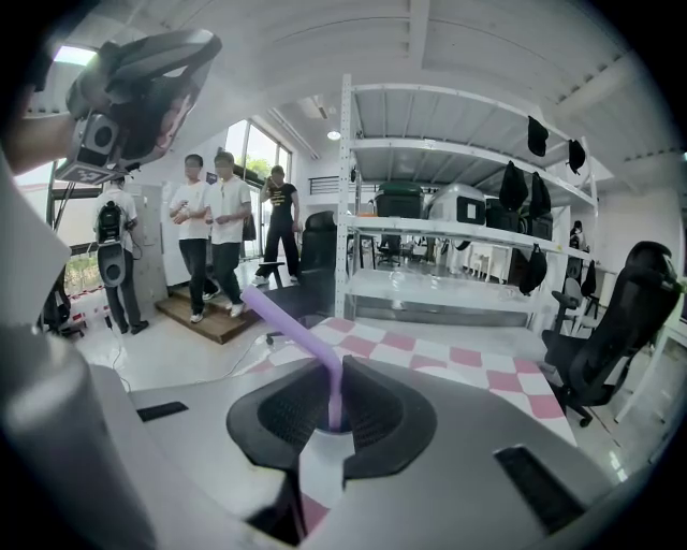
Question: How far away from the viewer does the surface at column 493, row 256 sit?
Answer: 2.58 metres

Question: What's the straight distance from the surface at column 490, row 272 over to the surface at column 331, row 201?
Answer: 5.22 metres

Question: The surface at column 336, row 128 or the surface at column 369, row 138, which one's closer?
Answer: the surface at column 369, row 138

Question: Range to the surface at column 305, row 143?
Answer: 4.47 metres

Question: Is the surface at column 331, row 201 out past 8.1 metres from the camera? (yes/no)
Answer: no

